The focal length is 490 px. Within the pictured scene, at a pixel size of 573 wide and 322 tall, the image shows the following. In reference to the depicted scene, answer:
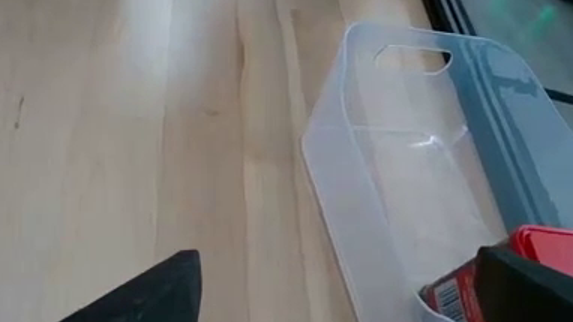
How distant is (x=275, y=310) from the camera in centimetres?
24.4

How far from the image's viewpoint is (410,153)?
0.35 m

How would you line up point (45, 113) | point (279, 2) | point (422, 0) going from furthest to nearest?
point (422, 0)
point (279, 2)
point (45, 113)

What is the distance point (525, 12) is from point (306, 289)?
2.83 meters

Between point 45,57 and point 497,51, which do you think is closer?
point 45,57

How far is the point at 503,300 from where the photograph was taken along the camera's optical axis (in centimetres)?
9.3

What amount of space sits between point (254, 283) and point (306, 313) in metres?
0.03

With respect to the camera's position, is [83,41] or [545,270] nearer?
[545,270]

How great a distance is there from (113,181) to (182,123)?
58mm

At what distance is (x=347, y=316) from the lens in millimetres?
256

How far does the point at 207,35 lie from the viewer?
13.69 inches

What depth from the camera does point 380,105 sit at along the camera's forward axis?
0.37m

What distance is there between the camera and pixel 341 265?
272 millimetres

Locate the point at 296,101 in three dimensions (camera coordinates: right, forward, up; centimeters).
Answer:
(0.7, 34.1, 4.1)

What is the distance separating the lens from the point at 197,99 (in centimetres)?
30.9

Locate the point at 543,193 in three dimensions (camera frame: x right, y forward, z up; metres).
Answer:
(0.174, 0.329, -0.022)

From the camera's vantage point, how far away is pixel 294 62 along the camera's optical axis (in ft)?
1.20

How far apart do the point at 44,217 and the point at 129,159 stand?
54mm

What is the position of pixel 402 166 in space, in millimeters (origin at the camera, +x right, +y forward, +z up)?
(80, 341, -4)

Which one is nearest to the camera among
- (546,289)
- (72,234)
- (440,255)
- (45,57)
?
(546,289)

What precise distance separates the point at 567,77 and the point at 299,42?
2.46 meters
